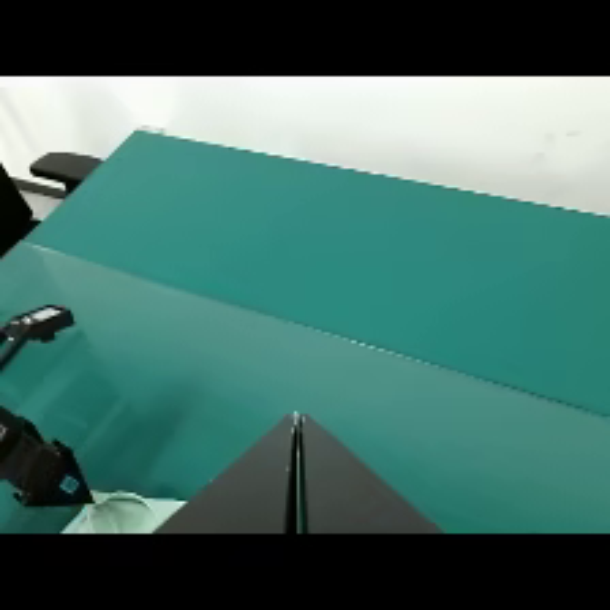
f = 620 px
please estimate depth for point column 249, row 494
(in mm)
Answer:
116
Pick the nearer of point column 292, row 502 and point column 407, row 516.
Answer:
point column 407, row 516
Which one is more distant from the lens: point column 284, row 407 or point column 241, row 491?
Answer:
point column 284, row 407
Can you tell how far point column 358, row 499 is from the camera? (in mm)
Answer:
114
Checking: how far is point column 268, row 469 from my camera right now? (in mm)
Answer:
128
